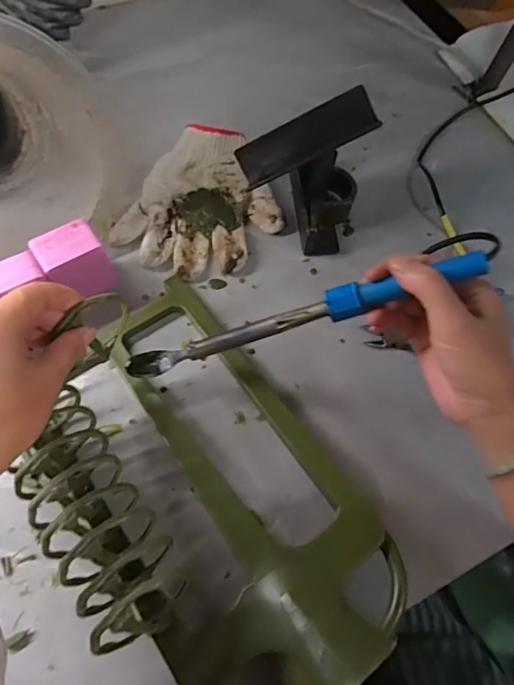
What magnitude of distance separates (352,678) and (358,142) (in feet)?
1.800

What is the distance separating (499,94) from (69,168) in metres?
0.550

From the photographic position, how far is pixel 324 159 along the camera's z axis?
1.613 feet

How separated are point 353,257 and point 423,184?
13.7 centimetres

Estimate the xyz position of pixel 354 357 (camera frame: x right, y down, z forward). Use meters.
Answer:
(0.091, 0.014, 0.475)

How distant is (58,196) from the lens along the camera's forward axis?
19.32 inches

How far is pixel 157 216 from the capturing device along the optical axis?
1.733 ft

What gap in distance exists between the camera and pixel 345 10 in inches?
28.98

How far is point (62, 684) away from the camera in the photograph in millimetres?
353

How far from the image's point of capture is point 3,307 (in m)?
0.290

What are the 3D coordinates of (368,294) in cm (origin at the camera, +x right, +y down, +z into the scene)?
(7.9, -3.4, 35.7)

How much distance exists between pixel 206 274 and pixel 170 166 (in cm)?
13.8

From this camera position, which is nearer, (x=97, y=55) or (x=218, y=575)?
(x=218, y=575)

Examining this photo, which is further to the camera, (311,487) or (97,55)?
(97,55)

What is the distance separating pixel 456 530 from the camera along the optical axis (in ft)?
1.321

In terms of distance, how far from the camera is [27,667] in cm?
35.4

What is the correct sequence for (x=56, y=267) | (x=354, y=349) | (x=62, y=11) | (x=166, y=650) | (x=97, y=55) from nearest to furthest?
1. (x=166, y=650)
2. (x=56, y=267)
3. (x=354, y=349)
4. (x=62, y=11)
5. (x=97, y=55)

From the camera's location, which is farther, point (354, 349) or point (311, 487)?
point (354, 349)

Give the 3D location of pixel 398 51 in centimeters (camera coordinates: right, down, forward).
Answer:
(19.9, -40.9, 71.1)

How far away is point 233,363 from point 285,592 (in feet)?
0.604

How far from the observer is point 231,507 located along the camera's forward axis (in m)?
0.384

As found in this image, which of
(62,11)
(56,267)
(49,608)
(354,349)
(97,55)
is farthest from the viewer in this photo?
(97,55)

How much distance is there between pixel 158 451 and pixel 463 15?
78.4 cm
